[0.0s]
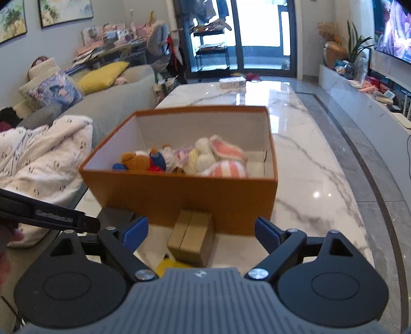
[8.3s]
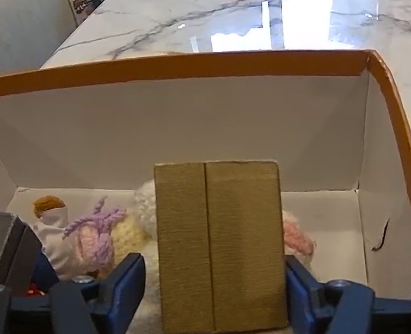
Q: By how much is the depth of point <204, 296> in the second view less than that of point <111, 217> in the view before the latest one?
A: 17.6 centimetres
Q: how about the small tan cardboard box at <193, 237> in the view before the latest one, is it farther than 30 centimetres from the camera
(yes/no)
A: no
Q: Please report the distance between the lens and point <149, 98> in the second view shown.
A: 25.1 centimetres
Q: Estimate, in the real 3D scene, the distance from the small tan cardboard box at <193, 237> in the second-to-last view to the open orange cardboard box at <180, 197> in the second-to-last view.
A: 5.2 centimetres
